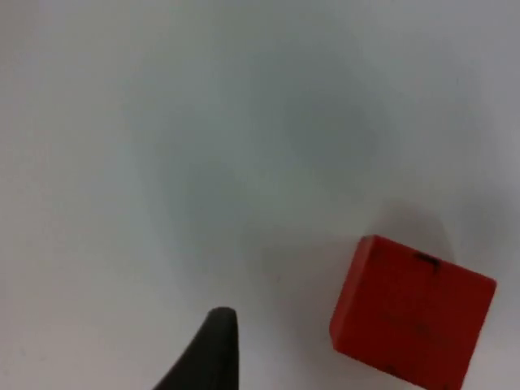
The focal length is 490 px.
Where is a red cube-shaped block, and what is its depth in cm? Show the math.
Pixel: (410, 314)
Endpoints: (387, 373), (432, 256)
Size in pixels = √((432 - 387)² + (373 - 256)²) = 125 px
Real size ≈ 5.0 cm
Distance from the camera = focal length · real size / size in pixels = 490 · 5.0 / 125 = 19.6 cm
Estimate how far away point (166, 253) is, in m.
0.262
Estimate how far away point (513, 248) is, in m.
0.242
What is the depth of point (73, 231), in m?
0.270
